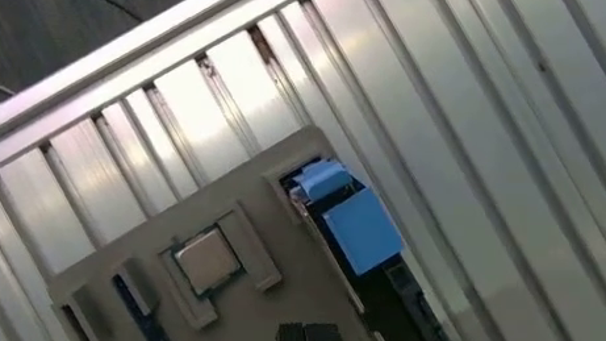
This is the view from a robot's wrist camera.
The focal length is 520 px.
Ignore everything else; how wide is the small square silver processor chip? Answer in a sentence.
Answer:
The width across the small square silver processor chip works out to 3cm.
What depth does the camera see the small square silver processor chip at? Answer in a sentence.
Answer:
The estimated depth of the small square silver processor chip from the camera is 33cm.
